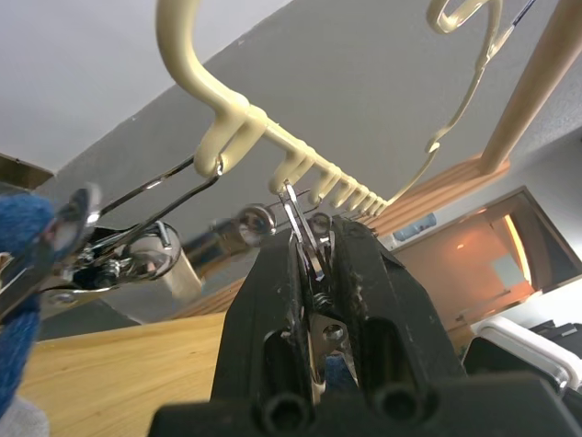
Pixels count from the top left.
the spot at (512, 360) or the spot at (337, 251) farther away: spot at (512, 360)
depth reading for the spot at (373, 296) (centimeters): 6.7
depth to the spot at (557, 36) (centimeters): 26.2
